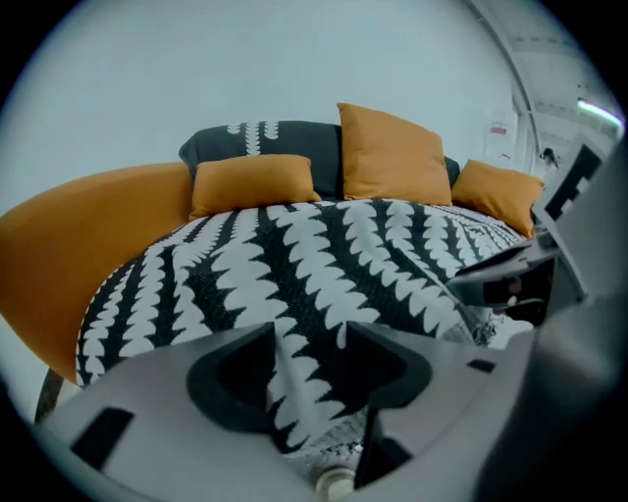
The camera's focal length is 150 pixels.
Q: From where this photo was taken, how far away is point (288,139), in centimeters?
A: 43.1 cm
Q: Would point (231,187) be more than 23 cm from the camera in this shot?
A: yes
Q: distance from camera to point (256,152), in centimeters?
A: 41.7 cm
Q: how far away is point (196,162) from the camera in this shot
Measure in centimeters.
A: 36.1 cm
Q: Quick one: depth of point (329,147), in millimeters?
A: 468 mm
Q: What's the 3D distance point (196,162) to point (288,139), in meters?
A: 0.316 m
